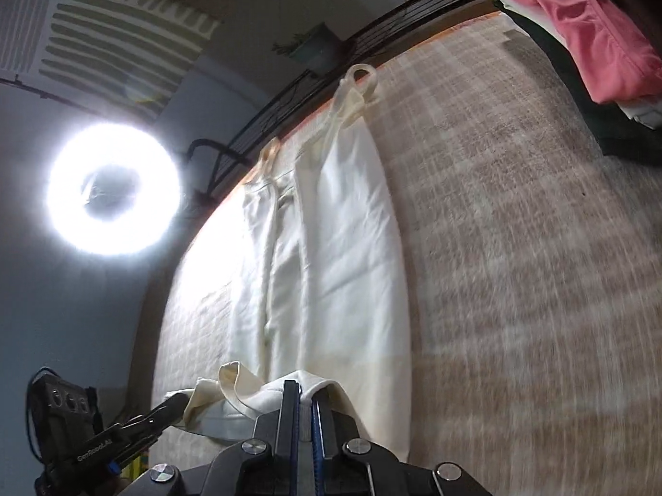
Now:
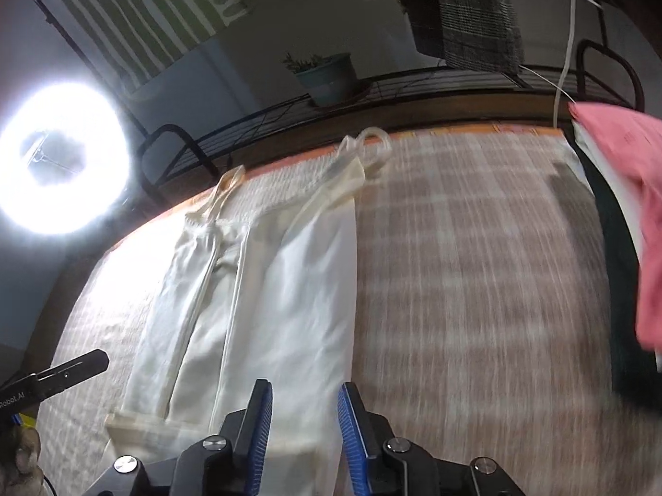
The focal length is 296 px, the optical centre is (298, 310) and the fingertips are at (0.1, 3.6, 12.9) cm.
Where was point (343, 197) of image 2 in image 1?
[352, 116]
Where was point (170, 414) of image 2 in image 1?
[269, 316]
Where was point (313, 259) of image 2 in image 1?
[344, 159]
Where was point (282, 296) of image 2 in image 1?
[332, 193]
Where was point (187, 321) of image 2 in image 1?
[267, 249]
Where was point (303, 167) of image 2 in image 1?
[321, 116]
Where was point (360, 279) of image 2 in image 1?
[383, 160]
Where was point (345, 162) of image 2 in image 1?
[344, 93]
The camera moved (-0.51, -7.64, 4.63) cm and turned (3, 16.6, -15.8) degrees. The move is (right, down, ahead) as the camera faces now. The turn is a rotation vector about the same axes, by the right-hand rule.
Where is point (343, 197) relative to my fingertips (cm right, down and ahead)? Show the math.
Match in image 1: (352, 116)
Lens distortion: too large to triangulate
Depth by eye ≈ 23.0 cm
Right of the camera ≈ 3.7 cm
Down from the camera ≈ -9.3 cm
From the fingertips = (right, down, depth) - fingertips = (3.7, -9.3, 23.0) - (0.1, 3.6, 12.9) = (3.6, -12.9, 10.1) cm
Between the fingers? no
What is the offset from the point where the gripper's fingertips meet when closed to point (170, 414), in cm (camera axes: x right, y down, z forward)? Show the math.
Match in image 1: (269, 316)
Lens distortion: too large to triangulate
Depth by eye ≈ 19.6 cm
Right of the camera ≈ -9.5 cm
Down from the camera ≈ 7.8 cm
From the fingertips = (right, down, depth) - fingertips = (-9.5, 7.8, 19.6) - (0.1, 3.6, 12.9) = (-9.6, 4.2, 6.7) cm
Between the fingers? no
